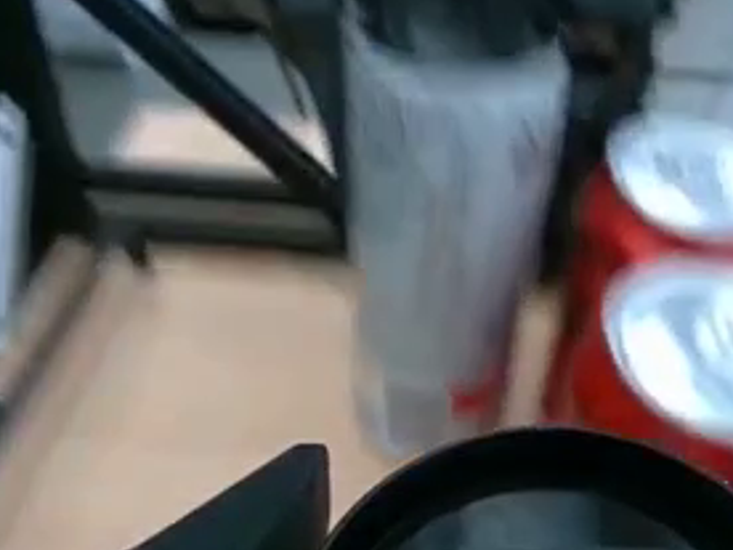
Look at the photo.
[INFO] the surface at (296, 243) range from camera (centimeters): 61.3
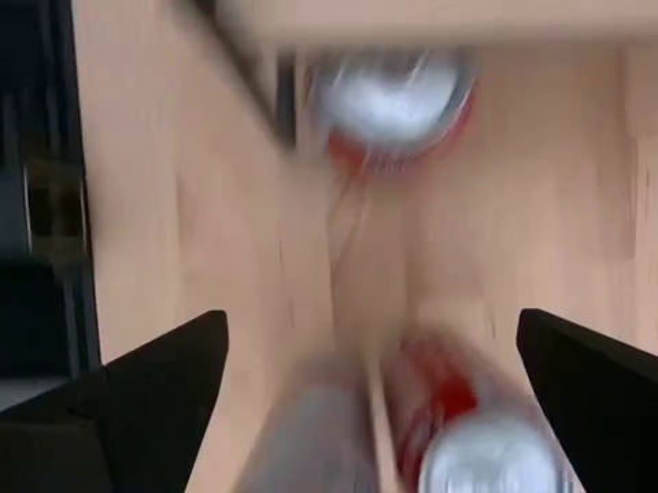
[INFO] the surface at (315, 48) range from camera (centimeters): 12.5
